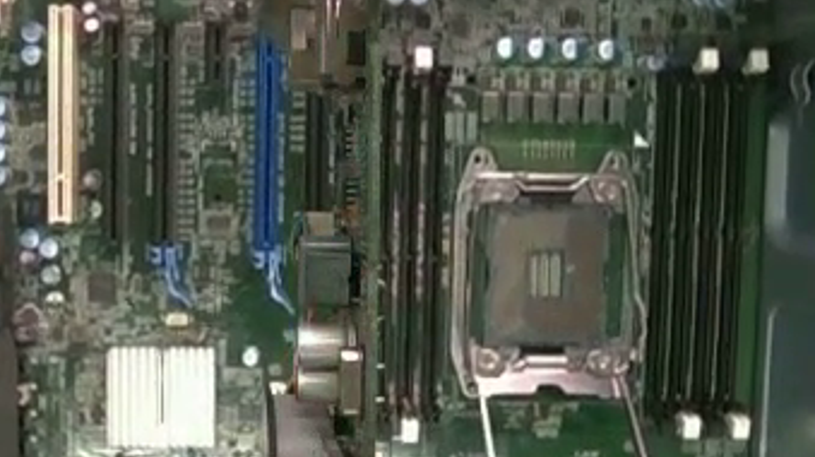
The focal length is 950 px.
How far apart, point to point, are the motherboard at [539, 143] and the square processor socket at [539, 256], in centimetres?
My estimate is 4.6 cm.

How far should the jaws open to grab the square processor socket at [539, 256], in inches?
About 2.2 in, judging by the image.

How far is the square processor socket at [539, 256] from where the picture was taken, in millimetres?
Roughly 390 mm from the viewpoint.

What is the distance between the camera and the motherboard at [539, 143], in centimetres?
Maybe 38.8 cm.

